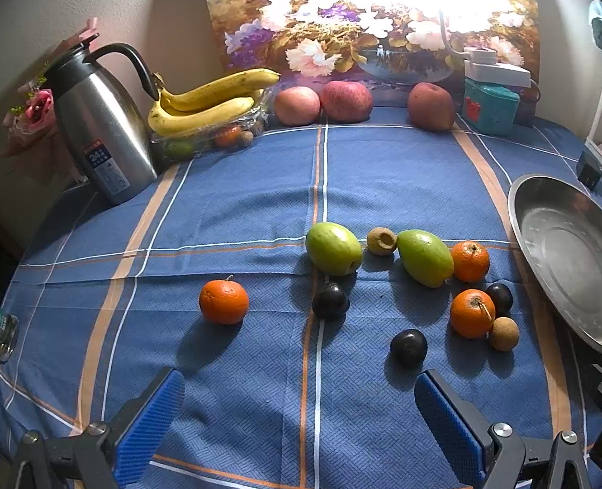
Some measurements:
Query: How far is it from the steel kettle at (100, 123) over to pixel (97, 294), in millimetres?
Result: 235
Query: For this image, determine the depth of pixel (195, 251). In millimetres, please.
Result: 269
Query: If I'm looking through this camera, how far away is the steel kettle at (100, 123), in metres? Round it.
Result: 0.29
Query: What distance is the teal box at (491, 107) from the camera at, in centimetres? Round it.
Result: 31
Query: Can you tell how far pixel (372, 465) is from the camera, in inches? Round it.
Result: 5
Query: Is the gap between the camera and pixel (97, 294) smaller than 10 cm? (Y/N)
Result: N.
